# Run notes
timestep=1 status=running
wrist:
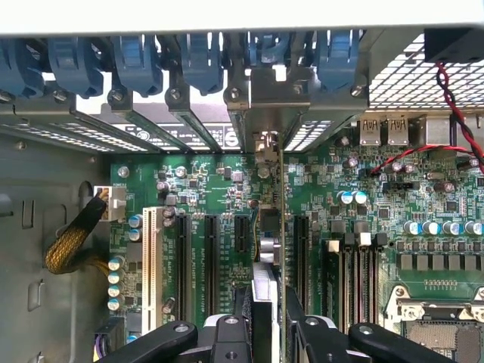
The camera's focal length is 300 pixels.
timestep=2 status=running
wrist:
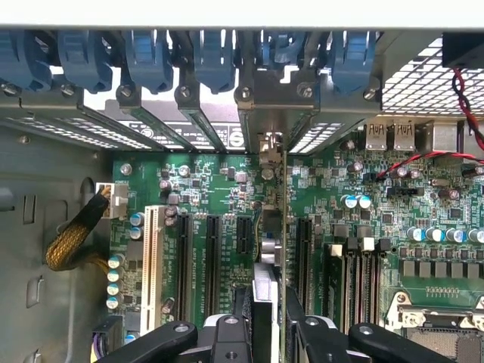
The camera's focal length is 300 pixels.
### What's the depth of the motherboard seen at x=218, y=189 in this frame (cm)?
21.0 centimeters

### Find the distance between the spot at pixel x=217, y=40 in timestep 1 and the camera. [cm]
8.9 centimeters

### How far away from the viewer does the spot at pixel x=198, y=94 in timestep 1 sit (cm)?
10.2 centimeters

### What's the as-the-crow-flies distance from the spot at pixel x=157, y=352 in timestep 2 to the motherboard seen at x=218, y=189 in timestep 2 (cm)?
13.0 centimeters

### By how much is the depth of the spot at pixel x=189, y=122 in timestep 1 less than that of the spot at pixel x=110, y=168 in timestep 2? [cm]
9.7 centimeters

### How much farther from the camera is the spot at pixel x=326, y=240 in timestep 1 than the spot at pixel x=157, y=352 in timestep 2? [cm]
11.8 centimeters

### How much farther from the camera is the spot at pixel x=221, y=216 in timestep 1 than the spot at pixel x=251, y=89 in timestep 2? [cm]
11.2 centimeters

